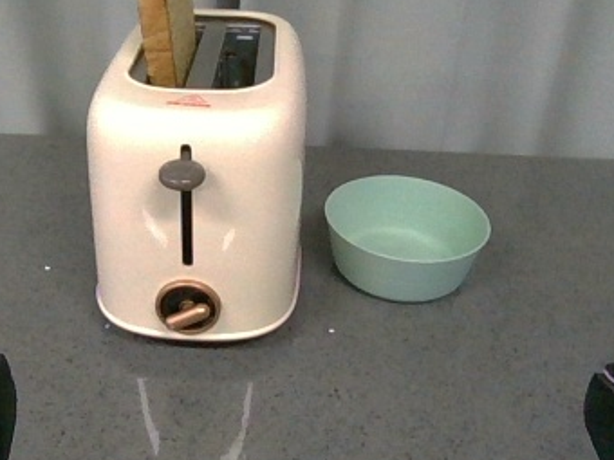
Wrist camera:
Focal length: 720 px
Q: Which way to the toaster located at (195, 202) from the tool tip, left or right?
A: left
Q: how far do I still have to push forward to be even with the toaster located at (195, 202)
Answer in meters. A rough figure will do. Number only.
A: 0.28
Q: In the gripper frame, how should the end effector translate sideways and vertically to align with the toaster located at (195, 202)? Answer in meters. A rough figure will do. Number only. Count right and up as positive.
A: -0.03, -0.12
